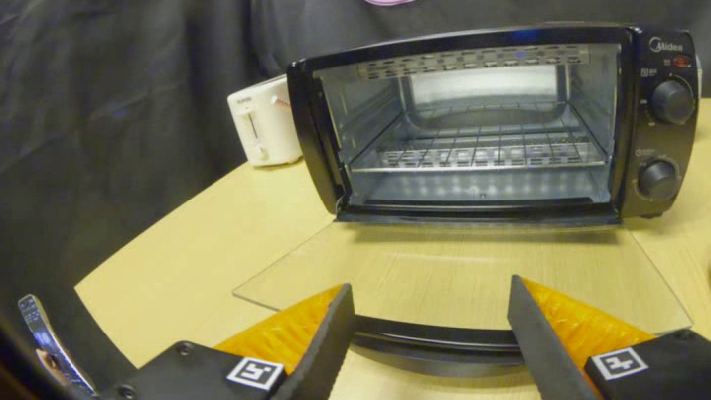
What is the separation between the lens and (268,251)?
1.178 ft

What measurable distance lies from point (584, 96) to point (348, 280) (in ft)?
1.092

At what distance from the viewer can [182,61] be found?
712mm

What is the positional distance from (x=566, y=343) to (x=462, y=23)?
2.437 ft

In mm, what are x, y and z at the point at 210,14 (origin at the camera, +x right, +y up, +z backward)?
(-459, 565, -716)

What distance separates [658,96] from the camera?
14.0cm

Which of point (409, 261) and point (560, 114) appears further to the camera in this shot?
point (560, 114)

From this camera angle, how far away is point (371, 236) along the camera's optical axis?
0.332 meters

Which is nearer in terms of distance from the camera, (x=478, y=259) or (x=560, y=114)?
(x=478, y=259)

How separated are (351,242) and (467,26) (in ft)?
1.993

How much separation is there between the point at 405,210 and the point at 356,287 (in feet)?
0.321

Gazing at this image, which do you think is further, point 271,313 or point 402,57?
point 271,313

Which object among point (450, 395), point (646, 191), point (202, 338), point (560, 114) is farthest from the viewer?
point (560, 114)

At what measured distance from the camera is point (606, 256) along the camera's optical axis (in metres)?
0.209

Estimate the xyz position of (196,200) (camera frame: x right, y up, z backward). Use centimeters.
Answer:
(-30.8, -1.2, -57.2)

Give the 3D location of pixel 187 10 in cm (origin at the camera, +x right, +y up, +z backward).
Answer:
(-51.3, 55.1, -66.0)

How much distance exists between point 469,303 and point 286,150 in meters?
0.443

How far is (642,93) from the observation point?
14.9cm

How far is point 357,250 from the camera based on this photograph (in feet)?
1.047

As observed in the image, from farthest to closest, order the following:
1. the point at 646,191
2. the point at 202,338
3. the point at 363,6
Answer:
the point at 363,6
the point at 202,338
the point at 646,191

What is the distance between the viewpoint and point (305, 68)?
0.845 ft

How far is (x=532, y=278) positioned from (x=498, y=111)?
293 millimetres

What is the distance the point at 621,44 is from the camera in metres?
0.142
